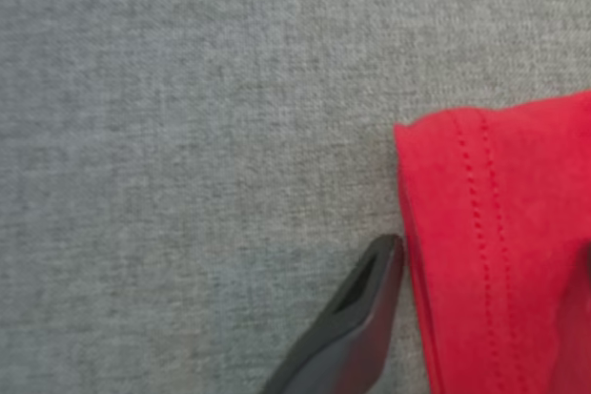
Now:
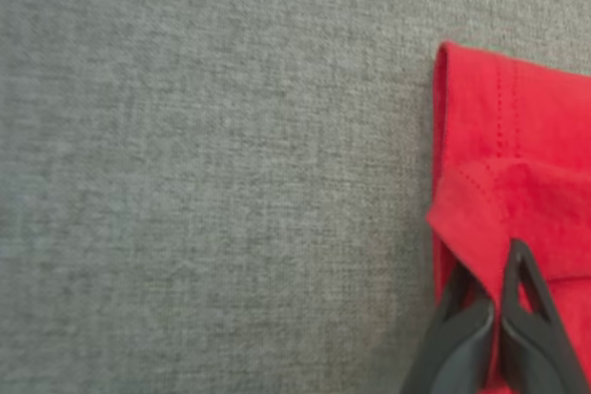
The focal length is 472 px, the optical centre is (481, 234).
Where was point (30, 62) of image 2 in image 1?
out of view
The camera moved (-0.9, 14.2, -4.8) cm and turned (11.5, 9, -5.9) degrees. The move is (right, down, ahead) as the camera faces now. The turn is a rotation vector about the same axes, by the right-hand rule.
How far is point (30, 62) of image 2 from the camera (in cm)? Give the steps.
Match in image 1: out of view, so can't triangulate
Depth ≈ 9.3 cm
